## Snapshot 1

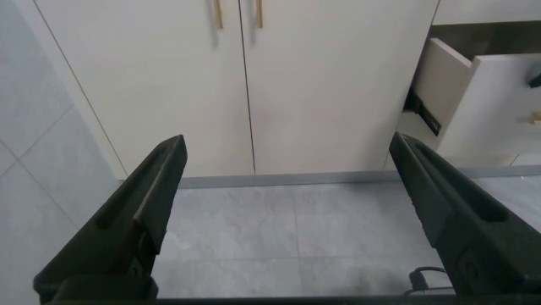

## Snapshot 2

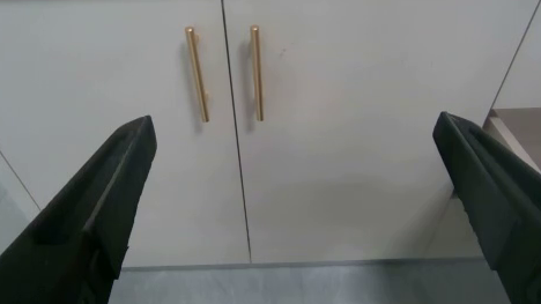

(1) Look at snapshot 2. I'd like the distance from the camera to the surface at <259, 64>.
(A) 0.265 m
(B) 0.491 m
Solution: (B)
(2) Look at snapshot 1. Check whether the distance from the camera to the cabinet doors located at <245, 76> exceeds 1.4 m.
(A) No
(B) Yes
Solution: (A)
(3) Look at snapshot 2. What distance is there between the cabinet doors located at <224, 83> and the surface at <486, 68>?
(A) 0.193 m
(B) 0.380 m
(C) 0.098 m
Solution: (B)
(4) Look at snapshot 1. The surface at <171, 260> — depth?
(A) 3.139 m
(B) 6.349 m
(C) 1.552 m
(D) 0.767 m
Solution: (D)
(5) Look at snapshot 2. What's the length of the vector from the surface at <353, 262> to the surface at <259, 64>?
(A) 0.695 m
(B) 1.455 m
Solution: (A)
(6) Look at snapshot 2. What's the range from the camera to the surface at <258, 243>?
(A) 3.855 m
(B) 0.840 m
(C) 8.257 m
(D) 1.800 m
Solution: (B)
